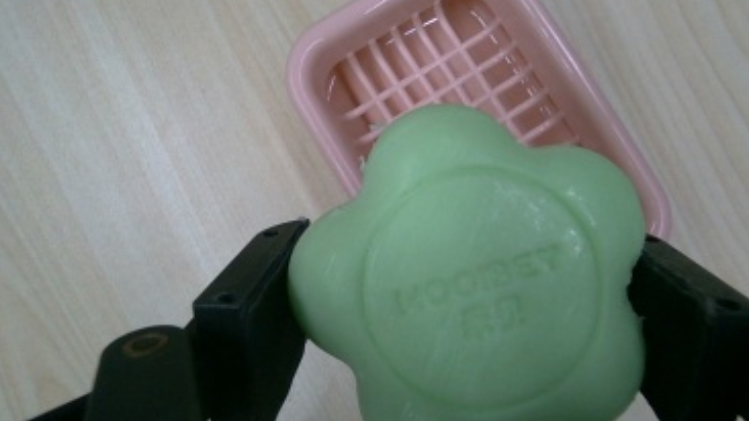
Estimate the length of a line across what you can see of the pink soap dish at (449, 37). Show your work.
True size ≈ 10.3 cm
Opposite edges: (289, 62), (609, 107)
Apparent size = √((609 − 289)² + (107 − 62)²) = 323 px
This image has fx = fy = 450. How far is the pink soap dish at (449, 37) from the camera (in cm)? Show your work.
Distance from the camera = focal length × true size / apparent size = 450 × 10.3 / 323 = 14.3 cm
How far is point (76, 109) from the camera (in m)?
0.169
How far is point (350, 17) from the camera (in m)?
0.139
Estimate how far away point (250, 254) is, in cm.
8.1
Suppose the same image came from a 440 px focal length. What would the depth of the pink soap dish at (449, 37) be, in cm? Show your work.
Distance from the camera = focal length × true size / apparent size = 440 × 10.3 / 323 = 14.0 cm
